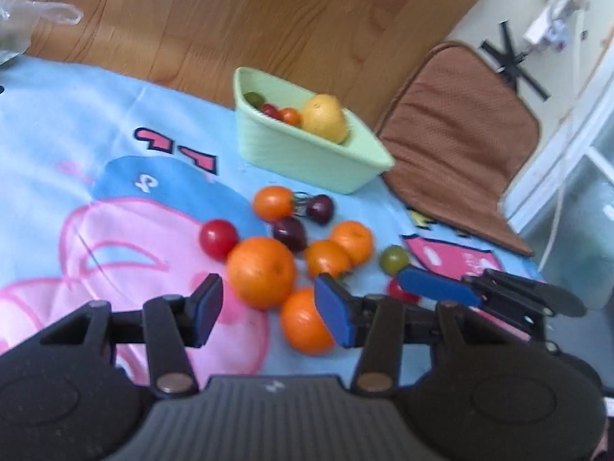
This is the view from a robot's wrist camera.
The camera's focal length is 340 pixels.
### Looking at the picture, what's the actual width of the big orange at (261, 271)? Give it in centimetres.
4.0 centimetres

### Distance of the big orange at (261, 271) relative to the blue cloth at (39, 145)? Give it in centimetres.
19.0 centimetres

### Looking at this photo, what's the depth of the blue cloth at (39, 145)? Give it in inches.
8.1 inches

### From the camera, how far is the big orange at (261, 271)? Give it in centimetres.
18.0 centimetres

